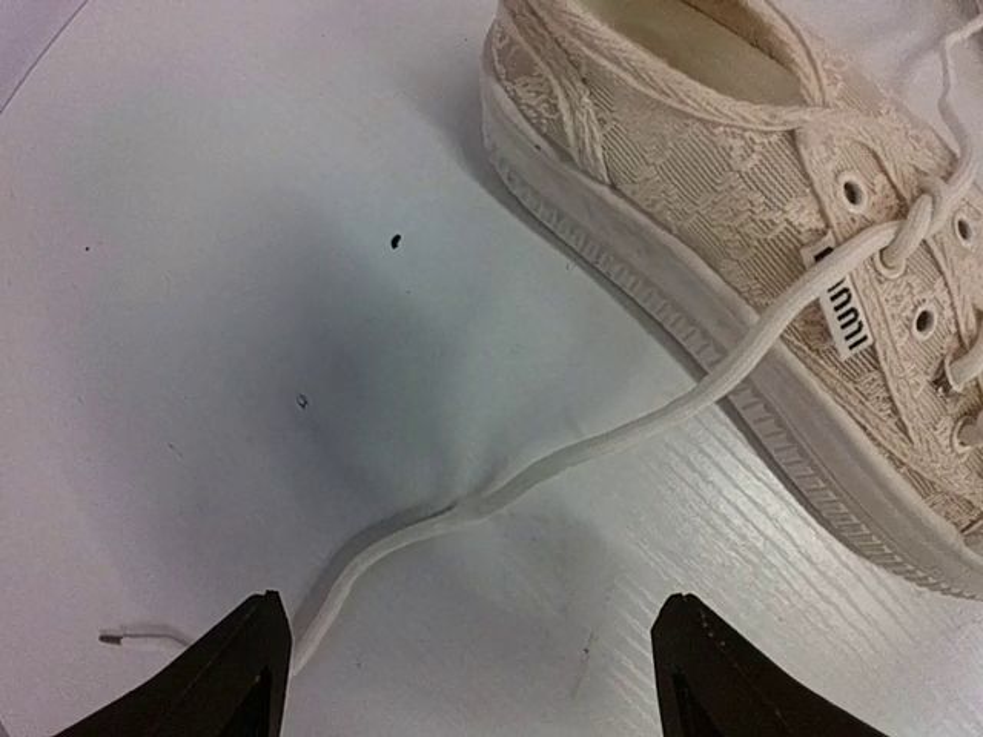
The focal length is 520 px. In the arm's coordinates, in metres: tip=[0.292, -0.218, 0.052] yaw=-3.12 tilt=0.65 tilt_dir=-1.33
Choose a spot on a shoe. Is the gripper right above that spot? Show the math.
Shoe: at (698, 146)
Spot straight below the gripper: (509, 567)
Error right in the picture ~ 0.045 m
Error up in the picture ~ 0.090 m
Picture right, in the arm's axes = (cos(yaw), sin(yaw)) = (cos(-3.12), sin(-3.12)) = (-1.000, -0.022)
Picture up, in the arm's axes = (-sin(yaw), cos(yaw)) = (0.022, -1.000)
Move = error right * picture right + error up * picture up = 0.045 * (-1.000, -0.022) + 0.090 * (0.022, -1.000) = (-0.043, -0.091) m
Target = tip + move = (0.292, -0.218) + (-0.043, -0.091) = (0.249, -0.309) m
Length of the move = sqrt((-0.043)**2 + (-0.091)**2) = 0.101 m
Lined up (within 0.02 m)? 0.101 >= 0.02, so no
